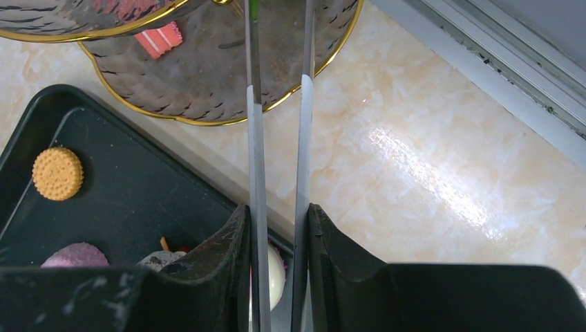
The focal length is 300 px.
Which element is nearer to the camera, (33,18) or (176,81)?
(33,18)

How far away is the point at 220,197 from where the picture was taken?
9.11 inches

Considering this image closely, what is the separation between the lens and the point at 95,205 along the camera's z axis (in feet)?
0.91

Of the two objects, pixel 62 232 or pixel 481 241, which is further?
pixel 62 232

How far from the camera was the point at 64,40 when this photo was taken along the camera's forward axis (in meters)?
0.11

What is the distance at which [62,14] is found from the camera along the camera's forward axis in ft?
0.43

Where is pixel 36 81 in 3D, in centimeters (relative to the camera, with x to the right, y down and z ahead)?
(-24.7, -8.3, 28.4)

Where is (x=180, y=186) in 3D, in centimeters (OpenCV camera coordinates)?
(-9.9, 1.6, 26.2)

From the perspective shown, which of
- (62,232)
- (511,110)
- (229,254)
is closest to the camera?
(229,254)

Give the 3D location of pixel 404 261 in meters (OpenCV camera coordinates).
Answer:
(0.087, 0.073, 0.233)

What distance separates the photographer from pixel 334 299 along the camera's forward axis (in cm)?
6.4

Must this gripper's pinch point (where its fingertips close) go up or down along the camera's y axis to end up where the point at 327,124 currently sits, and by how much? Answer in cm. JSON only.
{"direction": "up", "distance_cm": 5.5}

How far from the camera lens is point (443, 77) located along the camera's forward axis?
0.22 metres

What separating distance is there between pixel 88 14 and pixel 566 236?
0.32 meters

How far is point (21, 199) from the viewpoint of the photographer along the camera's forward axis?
29.0cm

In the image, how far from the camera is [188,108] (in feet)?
0.78

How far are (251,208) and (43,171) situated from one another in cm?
25.4

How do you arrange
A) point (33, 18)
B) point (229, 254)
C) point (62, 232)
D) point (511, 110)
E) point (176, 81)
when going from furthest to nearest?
1. point (62, 232)
2. point (176, 81)
3. point (511, 110)
4. point (33, 18)
5. point (229, 254)

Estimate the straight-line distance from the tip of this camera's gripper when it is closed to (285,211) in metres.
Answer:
0.10

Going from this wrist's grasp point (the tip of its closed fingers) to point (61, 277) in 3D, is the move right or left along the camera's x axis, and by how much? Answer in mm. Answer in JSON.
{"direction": "left", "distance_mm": 22}

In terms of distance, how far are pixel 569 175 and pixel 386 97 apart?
14.1 cm

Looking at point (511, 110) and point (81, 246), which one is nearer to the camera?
point (511, 110)

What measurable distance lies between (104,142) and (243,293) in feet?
0.83

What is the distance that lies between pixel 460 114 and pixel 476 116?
1.1cm

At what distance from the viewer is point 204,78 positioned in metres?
0.25

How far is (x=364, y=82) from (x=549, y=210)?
0.16m

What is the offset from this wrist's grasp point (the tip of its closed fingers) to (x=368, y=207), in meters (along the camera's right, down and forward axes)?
(0.063, 0.011, 0.087)
